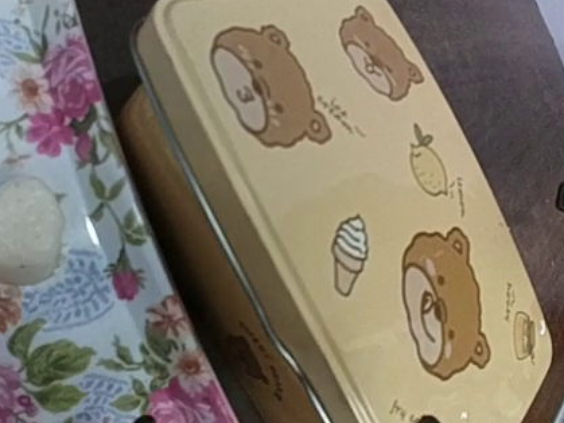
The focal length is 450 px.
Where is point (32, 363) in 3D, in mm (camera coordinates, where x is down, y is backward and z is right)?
(44, -112, -71)

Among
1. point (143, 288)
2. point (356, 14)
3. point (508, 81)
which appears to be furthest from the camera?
point (508, 81)

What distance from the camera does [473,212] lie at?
6.53 inches

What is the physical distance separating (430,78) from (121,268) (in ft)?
0.452

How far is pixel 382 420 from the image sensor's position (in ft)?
0.376

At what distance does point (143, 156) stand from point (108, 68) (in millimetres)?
43

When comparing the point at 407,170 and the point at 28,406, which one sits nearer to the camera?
the point at 28,406

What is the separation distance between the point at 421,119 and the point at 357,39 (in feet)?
0.125

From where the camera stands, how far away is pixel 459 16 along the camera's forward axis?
1.095 feet

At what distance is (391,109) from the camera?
152 mm

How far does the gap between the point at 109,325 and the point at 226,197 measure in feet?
0.193

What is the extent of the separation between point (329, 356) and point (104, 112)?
0.309 feet

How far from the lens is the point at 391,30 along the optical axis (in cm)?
16.8

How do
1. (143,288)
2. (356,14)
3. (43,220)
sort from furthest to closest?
(356,14), (143,288), (43,220)

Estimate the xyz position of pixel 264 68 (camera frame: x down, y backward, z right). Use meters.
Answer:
(-0.040, -0.122, -0.005)

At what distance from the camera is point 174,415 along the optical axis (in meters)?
0.134

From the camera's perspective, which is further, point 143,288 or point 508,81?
point 508,81

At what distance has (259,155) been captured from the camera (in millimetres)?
112

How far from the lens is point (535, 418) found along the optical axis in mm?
292

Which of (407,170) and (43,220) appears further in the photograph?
(407,170)

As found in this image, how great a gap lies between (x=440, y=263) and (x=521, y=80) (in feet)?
1.112

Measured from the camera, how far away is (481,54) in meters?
0.340

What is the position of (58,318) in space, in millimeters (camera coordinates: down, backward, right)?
(32, -120, -65)
